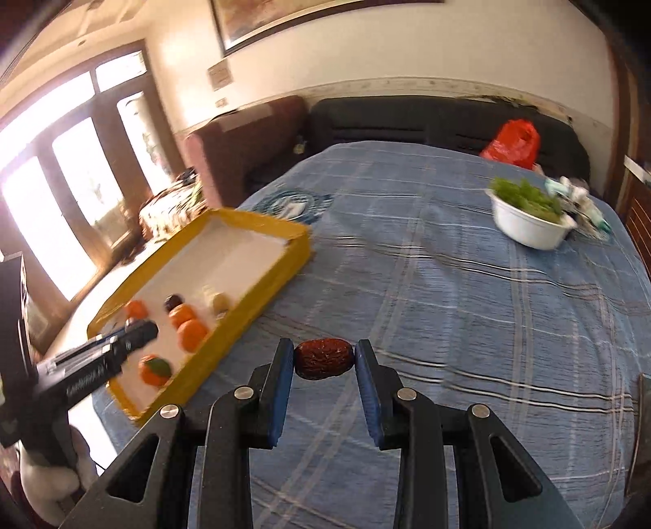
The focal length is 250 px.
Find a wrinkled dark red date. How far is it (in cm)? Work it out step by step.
Pixel: (324, 359)
Endpoints: (322, 338), (326, 378)
Apparent span = sqrt((326 - 322)^2 + (378 - 338)^2) = 40 px
Physical span: about 2.0 cm
Depth = focal length * physical span / apparent span = 250 * 2.0 / 40 = 12.5 cm
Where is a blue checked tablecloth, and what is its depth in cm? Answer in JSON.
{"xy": [468, 285], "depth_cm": 25.6}
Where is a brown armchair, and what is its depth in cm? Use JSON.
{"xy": [244, 138], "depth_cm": 127.0}
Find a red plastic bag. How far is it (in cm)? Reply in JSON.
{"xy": [513, 145], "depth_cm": 67.8}
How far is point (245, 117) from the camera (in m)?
1.222
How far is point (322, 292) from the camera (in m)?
0.293
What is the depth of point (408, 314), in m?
0.249
